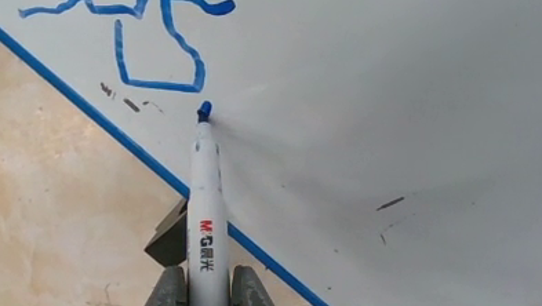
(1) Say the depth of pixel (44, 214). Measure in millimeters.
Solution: 239 millimetres.
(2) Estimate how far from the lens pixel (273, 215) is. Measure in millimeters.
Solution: 194 millimetres.
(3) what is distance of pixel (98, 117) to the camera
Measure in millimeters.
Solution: 209 millimetres.
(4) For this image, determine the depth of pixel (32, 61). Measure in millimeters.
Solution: 207 millimetres.
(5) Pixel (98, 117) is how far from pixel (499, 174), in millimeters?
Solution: 133 millimetres.
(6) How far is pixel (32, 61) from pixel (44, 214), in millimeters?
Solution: 66 millimetres.
